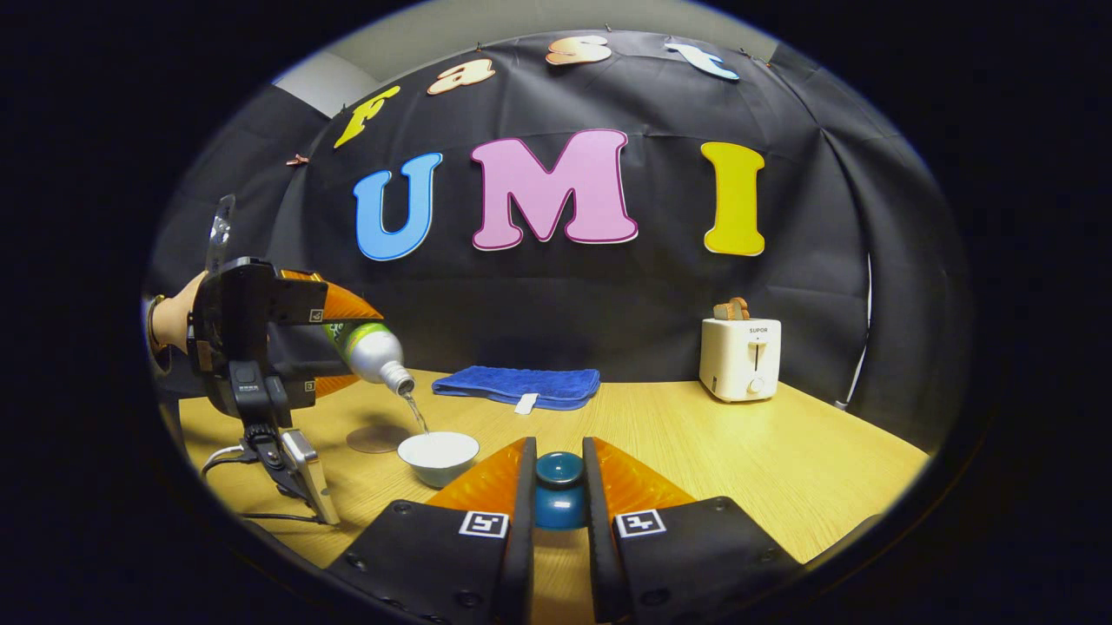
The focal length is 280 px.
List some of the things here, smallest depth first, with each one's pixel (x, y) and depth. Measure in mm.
1. white bowl: [437, 458], 194 mm
2. brown round coaster: [378, 437], 279 mm
3. white toaster: [739, 359], 360 mm
4. yellow letter I: [734, 231], 450 mm
5. pink letter M: [588, 167], 489 mm
6. blue towel: [568, 390], 493 mm
7. blue letter U: [375, 243], 611 mm

